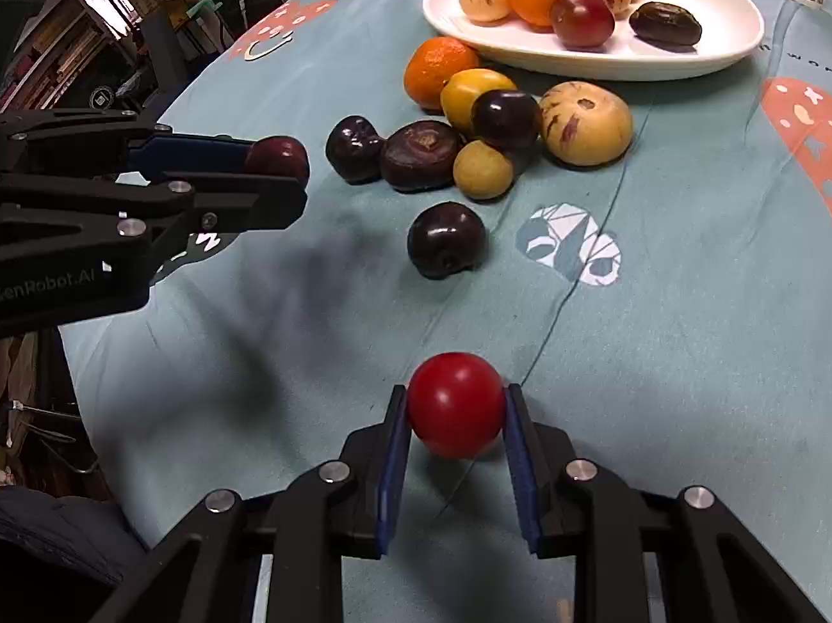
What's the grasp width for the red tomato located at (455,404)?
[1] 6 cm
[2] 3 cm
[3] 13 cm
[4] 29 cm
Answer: 2
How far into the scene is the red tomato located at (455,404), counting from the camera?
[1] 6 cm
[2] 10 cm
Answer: 2
